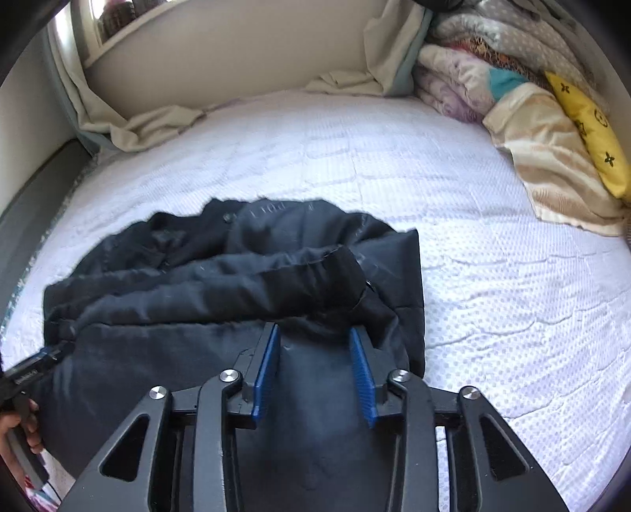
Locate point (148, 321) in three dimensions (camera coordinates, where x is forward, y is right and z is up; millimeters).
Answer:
(139, -112, -36)

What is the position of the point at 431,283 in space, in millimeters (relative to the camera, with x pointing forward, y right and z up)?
(195, 105, -12)

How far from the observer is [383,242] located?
0.564ft

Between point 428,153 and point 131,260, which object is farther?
point 428,153

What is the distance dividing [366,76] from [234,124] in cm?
43.7

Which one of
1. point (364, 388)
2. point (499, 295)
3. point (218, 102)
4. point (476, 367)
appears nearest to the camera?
point (364, 388)

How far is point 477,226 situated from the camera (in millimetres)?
223

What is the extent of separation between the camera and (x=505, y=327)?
0.153m

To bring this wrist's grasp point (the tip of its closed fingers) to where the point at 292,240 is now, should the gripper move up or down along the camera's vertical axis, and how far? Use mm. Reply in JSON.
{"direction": "up", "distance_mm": 62}

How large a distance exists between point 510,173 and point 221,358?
452 mm

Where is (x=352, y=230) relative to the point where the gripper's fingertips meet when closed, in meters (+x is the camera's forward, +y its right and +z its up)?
(0.078, 0.035, 0.070)

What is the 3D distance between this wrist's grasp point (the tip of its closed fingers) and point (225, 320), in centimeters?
5.1

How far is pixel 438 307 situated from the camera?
0.591 ft

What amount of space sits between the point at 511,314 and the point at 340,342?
0.540 feet

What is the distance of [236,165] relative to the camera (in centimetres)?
38.7

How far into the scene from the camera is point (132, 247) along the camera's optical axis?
9.88 inches

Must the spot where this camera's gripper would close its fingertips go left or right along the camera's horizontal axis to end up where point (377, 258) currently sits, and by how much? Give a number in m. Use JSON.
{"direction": "right", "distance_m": 0.045}

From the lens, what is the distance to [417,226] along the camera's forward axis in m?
0.237

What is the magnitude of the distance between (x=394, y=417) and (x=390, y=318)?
55 millimetres

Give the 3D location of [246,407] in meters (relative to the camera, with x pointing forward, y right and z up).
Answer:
(0.065, -0.020, -0.043)

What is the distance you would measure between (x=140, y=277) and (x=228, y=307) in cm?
13.5

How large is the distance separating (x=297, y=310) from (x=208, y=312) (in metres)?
0.054

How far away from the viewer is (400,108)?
454mm

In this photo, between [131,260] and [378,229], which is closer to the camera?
[378,229]

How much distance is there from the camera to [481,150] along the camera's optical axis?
0.316 metres

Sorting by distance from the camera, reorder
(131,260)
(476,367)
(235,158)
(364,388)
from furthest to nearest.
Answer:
(235,158) > (131,260) > (476,367) > (364,388)

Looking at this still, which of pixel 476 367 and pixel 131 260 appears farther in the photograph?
pixel 131 260
